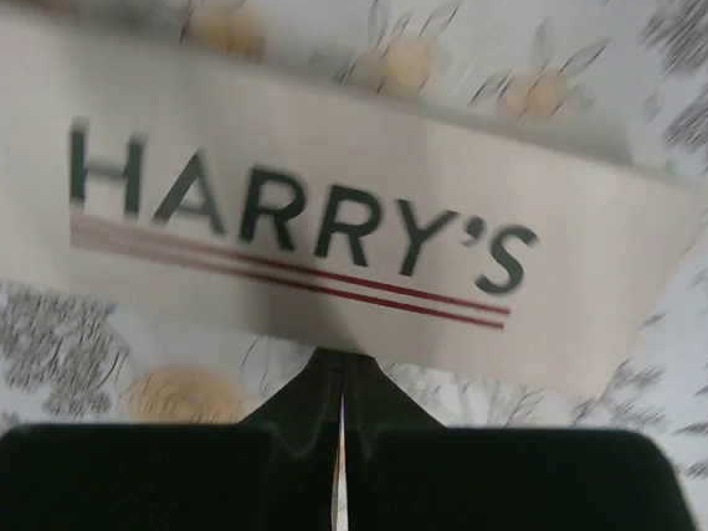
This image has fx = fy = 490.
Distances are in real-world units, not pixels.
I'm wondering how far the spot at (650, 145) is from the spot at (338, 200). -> 3.6 in
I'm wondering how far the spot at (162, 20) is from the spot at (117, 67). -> 1.5 in
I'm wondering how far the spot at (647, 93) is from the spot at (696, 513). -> 6.7 in
